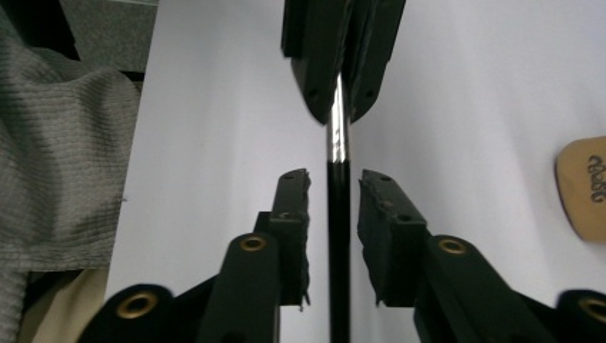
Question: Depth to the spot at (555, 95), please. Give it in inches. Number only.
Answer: 10.8

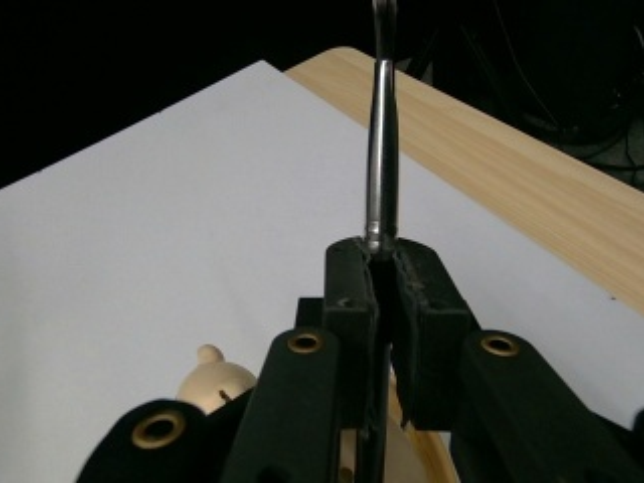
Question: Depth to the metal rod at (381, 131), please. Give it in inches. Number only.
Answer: 4.2

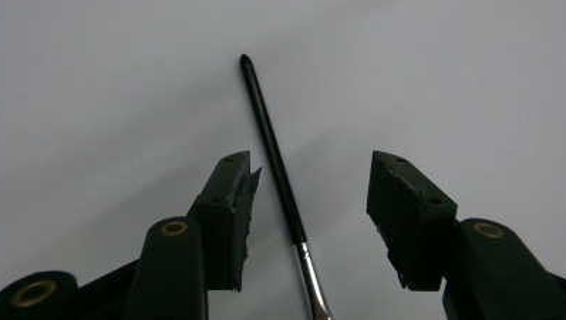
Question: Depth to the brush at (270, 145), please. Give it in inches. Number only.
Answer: 6.2

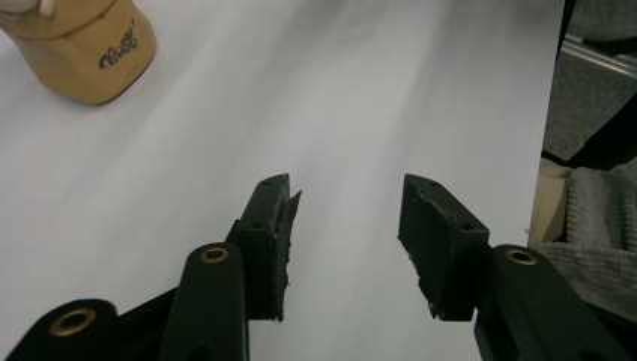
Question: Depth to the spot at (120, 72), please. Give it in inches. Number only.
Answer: 9.0

